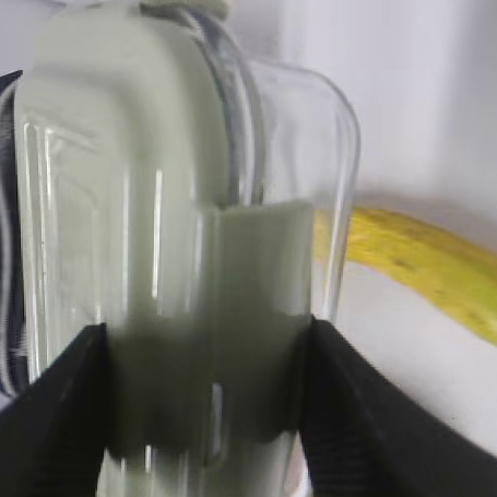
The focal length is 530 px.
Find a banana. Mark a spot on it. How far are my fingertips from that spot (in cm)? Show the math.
Where the fingertips would meet: pixel (205, 354), depth: about 12.1 cm
Banana: pixel (477, 288), depth: about 25.6 cm
Forward = object depth - fingertip depth = 25.6 - 12.1 = 13.5 cm
Right of the fingertips: about 12.8 cm
Down from the fingertips: about -0.3 cm
Total distance = sqrt(forward^2 + right^2 + down^2) = sqrt(13.5^2 + 12.8^2 + (-0.3)^2) = 18.6 cm
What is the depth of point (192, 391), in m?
0.099
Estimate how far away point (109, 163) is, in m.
0.104
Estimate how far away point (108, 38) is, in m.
0.110
